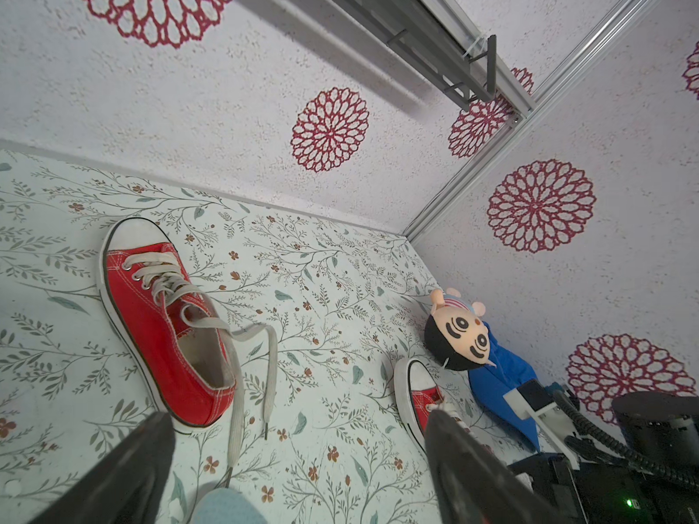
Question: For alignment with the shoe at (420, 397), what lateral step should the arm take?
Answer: 17.3 cm right.

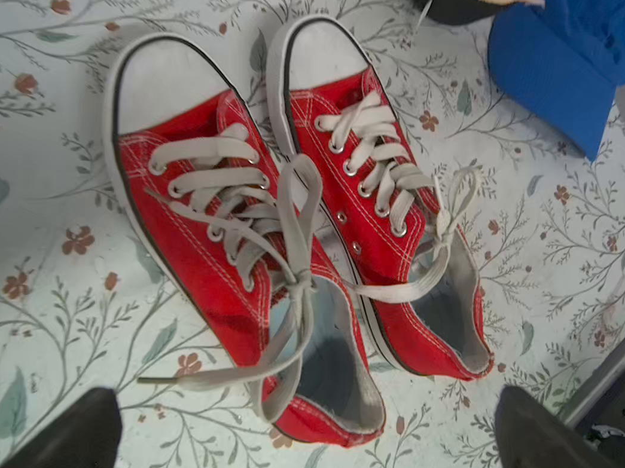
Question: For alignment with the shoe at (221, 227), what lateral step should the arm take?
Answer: 4.8 cm left.

